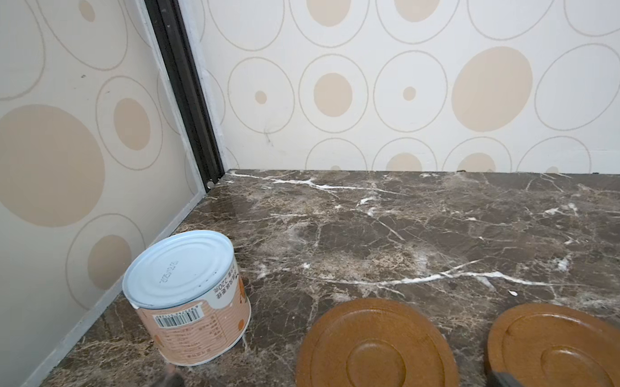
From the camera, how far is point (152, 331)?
213 millimetres

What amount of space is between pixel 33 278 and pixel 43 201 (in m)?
0.065

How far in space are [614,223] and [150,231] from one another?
0.559 m

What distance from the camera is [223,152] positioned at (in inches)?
21.23

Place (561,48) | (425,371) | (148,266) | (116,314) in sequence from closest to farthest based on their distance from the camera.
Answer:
(425,371)
(148,266)
(116,314)
(561,48)

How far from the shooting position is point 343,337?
0.713ft

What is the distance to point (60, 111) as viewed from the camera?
322mm

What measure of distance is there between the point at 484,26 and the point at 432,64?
73mm

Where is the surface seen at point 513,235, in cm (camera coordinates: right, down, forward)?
(21.8, 4.2, 30.1)

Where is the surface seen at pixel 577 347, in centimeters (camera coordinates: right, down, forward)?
(19.1, 10.2, 19.0)

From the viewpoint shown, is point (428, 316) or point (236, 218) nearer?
point (428, 316)

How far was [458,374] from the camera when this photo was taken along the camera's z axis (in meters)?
0.184

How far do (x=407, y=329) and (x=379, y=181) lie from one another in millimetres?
241

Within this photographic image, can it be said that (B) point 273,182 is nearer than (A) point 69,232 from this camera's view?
No

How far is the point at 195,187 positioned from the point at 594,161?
24.49 inches

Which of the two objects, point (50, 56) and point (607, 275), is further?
point (50, 56)

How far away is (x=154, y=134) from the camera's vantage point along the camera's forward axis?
0.445 metres

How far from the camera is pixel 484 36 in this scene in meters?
0.390

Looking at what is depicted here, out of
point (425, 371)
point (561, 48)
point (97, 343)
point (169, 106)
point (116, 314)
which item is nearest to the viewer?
point (425, 371)

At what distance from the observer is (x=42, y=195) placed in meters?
0.301

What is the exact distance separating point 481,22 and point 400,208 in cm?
24.8

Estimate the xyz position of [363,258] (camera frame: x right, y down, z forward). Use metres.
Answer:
(0.056, 0.063, 0.300)

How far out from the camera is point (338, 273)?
0.939ft
